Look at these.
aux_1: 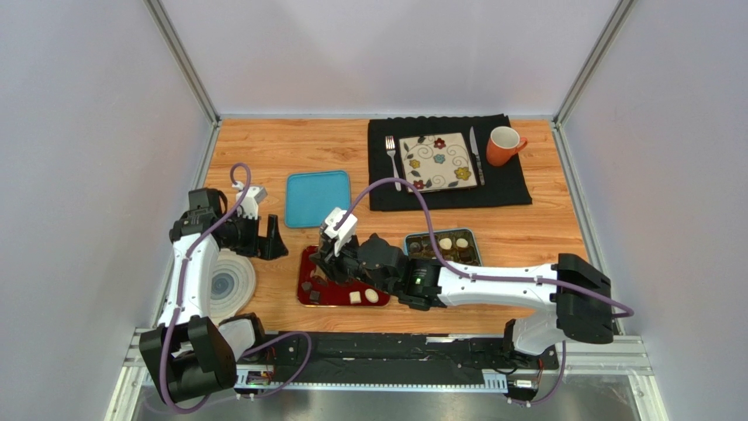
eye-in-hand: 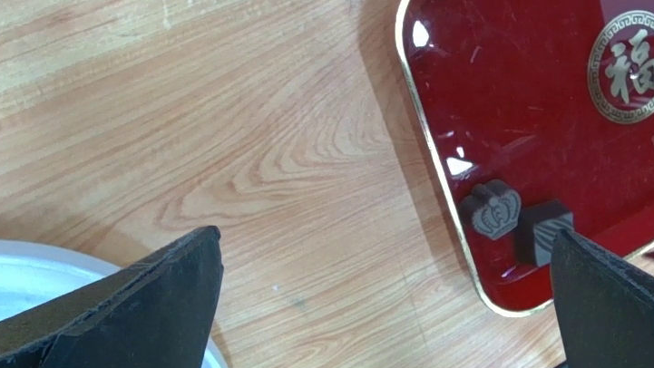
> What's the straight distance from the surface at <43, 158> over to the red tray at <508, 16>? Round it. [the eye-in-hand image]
I get 19 centimeters.
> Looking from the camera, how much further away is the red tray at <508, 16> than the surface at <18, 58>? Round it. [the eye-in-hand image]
It's 4 centimeters deeper.
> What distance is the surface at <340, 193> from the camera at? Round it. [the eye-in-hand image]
Depth: 25 centimeters.
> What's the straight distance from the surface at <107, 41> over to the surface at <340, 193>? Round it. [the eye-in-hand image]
approx 11 centimeters
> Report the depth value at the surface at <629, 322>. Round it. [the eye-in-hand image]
Roughly 9 centimeters from the viewpoint.
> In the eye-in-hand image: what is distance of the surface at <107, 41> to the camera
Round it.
About 22 centimeters from the camera.
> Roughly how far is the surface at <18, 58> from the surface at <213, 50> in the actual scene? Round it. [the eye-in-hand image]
It comes to 6 centimeters.
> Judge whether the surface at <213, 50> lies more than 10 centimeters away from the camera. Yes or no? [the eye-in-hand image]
Yes.
